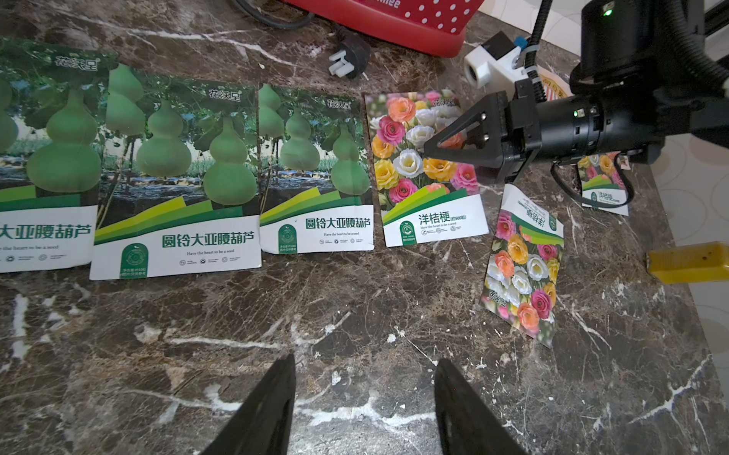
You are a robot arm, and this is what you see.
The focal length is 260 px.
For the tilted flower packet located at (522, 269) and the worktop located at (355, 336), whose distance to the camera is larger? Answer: the tilted flower packet
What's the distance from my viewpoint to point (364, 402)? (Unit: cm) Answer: approximately 23.2 centimetres
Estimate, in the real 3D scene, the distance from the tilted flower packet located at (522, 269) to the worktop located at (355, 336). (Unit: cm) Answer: approximately 23.6 centimetres
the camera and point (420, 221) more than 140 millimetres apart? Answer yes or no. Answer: yes
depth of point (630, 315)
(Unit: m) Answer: approximately 0.394 metres
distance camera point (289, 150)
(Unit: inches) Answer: approximately 10.3 inches
